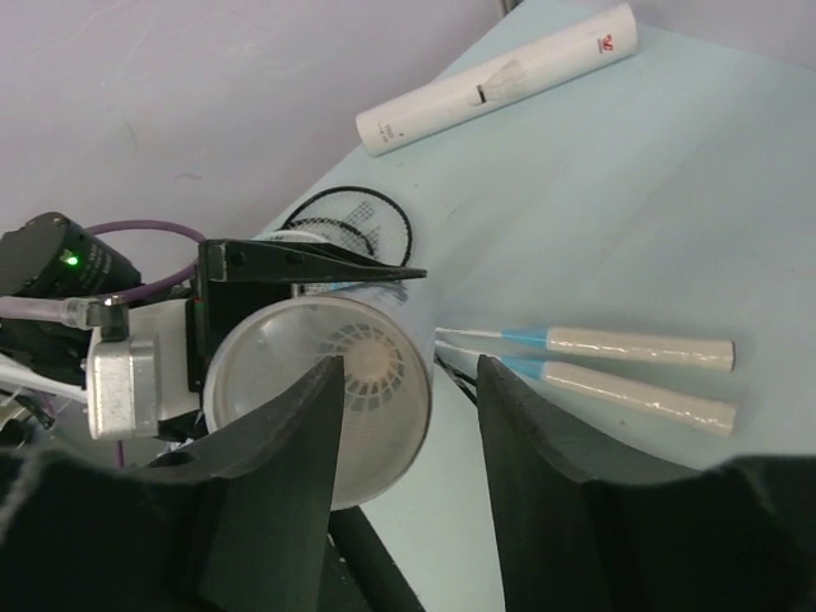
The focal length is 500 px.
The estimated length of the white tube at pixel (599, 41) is 0.389 m.
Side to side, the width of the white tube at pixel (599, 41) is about 0.062 m.
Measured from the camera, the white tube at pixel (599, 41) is 0.641 m away.
